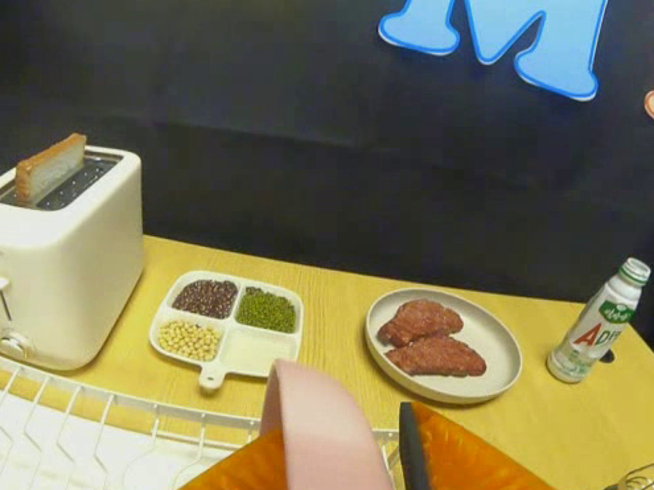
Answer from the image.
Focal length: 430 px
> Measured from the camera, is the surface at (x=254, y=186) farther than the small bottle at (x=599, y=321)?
yes
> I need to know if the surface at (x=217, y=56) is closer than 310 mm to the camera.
no
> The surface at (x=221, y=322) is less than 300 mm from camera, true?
no
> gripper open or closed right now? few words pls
open
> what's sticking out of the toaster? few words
a slice of bread
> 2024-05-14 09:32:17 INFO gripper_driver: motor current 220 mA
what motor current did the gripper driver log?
The gripper driver logged a motor current of 220 mA.
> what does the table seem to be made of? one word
wood
